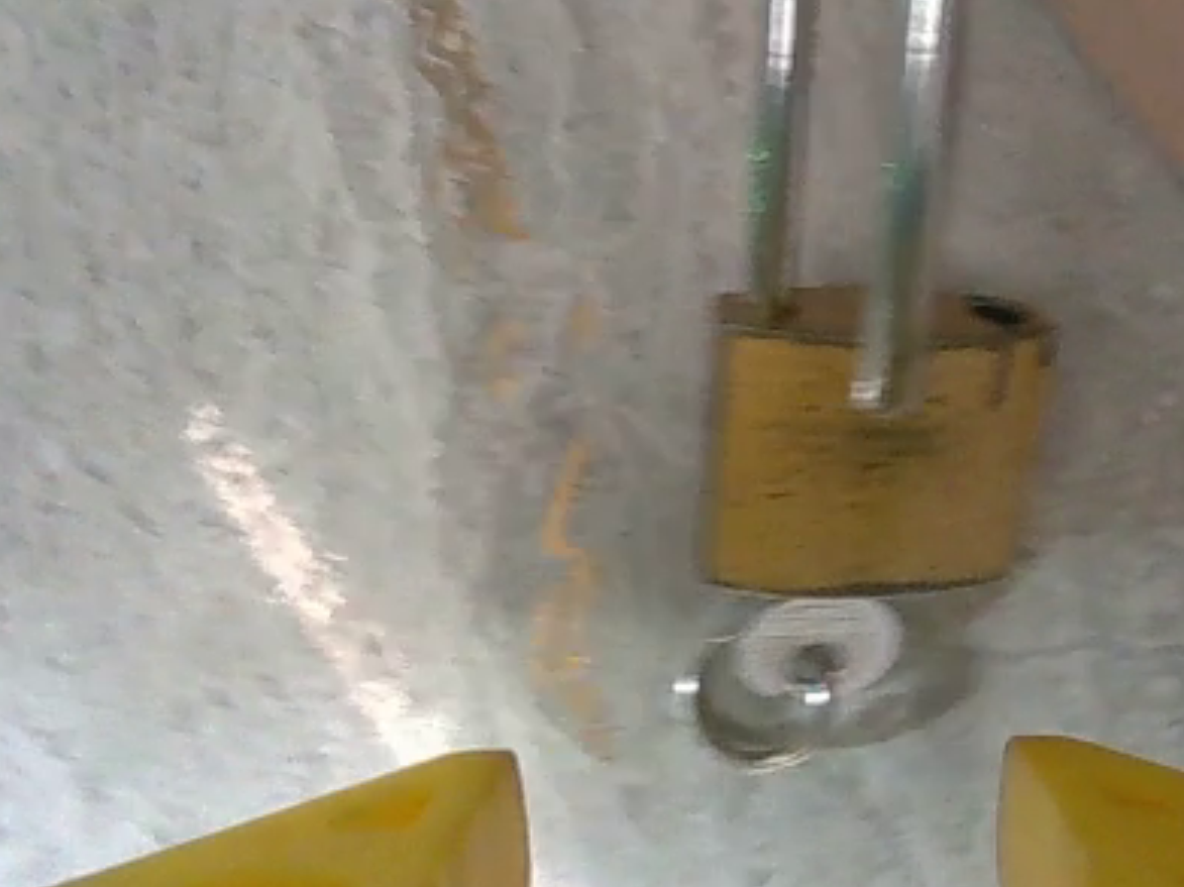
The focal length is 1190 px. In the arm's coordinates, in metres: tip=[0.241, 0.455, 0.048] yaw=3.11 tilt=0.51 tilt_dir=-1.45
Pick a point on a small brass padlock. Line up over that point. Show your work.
Small brass padlock: at (870, 452)
Where the gripper would land: (786, 719)
Gap right in the image ~ 0.009 m
Gap up in the image ~ 0.027 m
Image right, in the arm's axes = (cos(yaw), sin(yaw)) = (cos(3.11), sin(3.11)) = (-1.000, 0.032)
Image up, in the arm's axes = (-sin(yaw), cos(yaw)) = (-0.032, -1.000)
Move = gap right * image right + gap up * image up = 0.009 * (-1.000, 0.032) + 0.027 * (-0.032, -1.000) = (-0.010, -0.027) m
New position = tip + move = (0.241, 0.455) + (-0.010, -0.027) = (0.231, 0.428) m
Length of the move = sqrt((-0.010)**2 + (-0.027)**2) = 0.029 m
Already lined up (within 0.02 m)? 0.029 >= 0.02, so no
